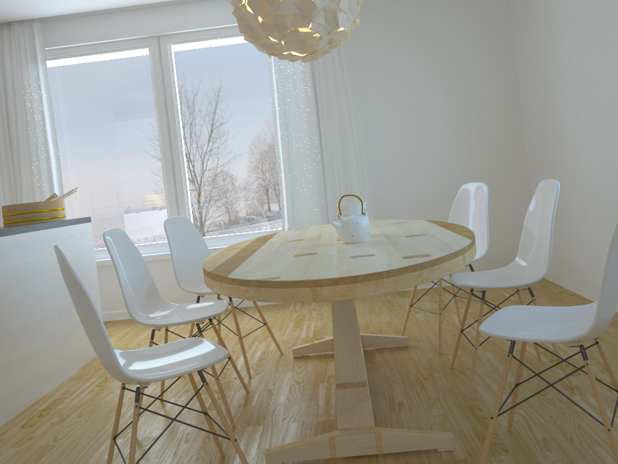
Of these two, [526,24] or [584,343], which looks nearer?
[584,343]

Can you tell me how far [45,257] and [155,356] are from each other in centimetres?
171

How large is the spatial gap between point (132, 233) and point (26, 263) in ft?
6.66

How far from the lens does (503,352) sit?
3.16m

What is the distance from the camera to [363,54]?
4.94 meters

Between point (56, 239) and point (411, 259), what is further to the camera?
point (56, 239)

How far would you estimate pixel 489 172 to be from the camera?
4.98 meters

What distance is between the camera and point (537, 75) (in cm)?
445

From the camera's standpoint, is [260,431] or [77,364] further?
[77,364]

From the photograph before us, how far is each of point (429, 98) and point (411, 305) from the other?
7.00 ft

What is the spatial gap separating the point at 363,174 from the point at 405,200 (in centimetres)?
44

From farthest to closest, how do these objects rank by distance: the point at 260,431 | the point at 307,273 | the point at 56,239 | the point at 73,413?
the point at 56,239 → the point at 73,413 → the point at 260,431 → the point at 307,273

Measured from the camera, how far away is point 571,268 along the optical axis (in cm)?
430

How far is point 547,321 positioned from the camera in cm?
200

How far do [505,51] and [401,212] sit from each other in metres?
1.64

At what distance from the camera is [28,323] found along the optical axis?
323 centimetres

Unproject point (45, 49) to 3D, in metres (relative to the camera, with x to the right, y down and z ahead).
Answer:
(-2.36, -1.62, 5.11)

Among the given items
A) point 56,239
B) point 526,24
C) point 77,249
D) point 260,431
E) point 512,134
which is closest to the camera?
point 260,431

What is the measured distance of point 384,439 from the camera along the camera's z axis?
215 centimetres

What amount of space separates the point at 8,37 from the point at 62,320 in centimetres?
289

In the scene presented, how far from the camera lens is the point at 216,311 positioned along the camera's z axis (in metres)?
2.71

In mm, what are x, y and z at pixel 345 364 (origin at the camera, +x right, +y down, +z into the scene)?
(135, 480, 2174)

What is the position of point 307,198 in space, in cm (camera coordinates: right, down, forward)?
(-1, -28, 495)
